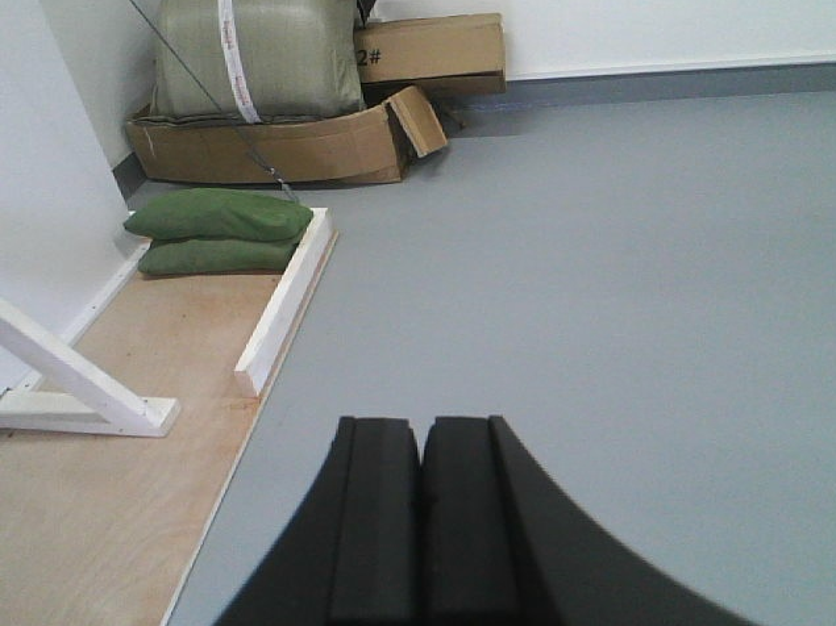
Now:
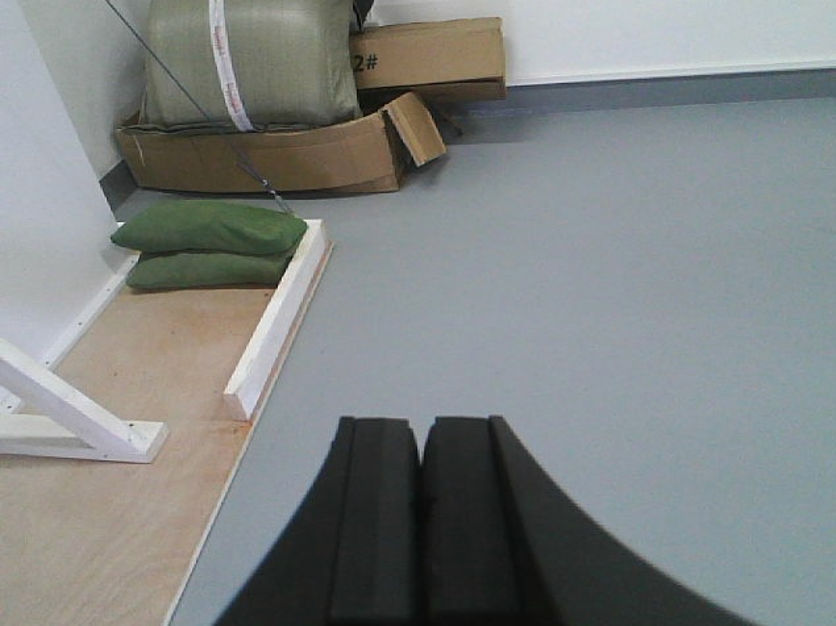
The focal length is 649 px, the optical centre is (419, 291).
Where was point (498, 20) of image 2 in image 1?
[498, 16]
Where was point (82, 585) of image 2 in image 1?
[101, 549]
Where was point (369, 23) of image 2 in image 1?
[372, 18]
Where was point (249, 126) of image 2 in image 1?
[256, 118]
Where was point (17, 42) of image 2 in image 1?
[35, 35]
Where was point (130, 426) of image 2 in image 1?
[145, 402]
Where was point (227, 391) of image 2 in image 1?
[237, 368]
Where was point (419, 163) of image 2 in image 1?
[421, 155]
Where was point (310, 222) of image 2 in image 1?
[315, 211]
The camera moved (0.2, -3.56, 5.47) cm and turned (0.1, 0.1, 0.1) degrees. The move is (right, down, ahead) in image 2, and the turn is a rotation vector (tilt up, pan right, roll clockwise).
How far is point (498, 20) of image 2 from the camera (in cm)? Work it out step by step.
In image 1: (498, 16)
Lens distortion: small
Without the rotation = (498, 16) rotated by (-0.1, -0.1, -0.1) degrees = (496, 17)
Shift in y = 17 - 20 = -3 px, too small to triangulate
Depth by eye ≈ 212.2 cm
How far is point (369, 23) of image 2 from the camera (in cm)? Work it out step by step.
In image 1: (372, 18)
Lens distortion: small
Without the rotation = (372, 18) rotated by (-0.1, -0.1, -0.1) degrees = (370, 19)
Shift in y = 19 - 23 = -4 px, too small to triangulate
Depth by eye ≈ 227.9 cm
